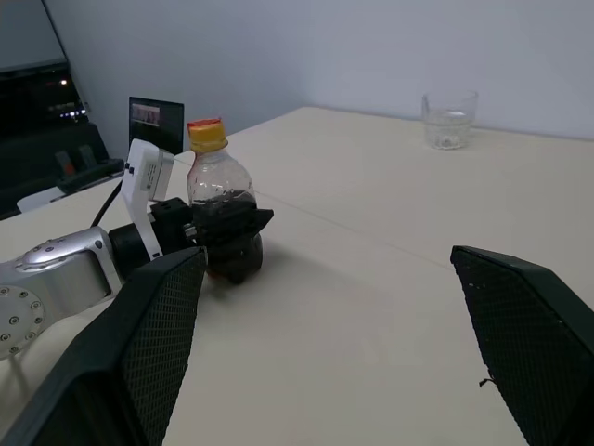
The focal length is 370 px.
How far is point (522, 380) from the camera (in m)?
0.073
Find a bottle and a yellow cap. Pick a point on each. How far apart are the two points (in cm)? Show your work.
Bottle: pixel (219, 183), depth ≈ 33.7 cm
Yellow cap: pixel (207, 132), depth ≈ 32.4 cm
Gap in the image plane ≈ 4.4 cm
Depth gap = 33.7 - 32.4 = 1.3 cm
Total distance = √(gap in the image plane² + depth gap²) = √(4.4² + 1.3²) = 4.6 cm
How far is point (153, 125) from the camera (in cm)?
100.7
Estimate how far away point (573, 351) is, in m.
0.060
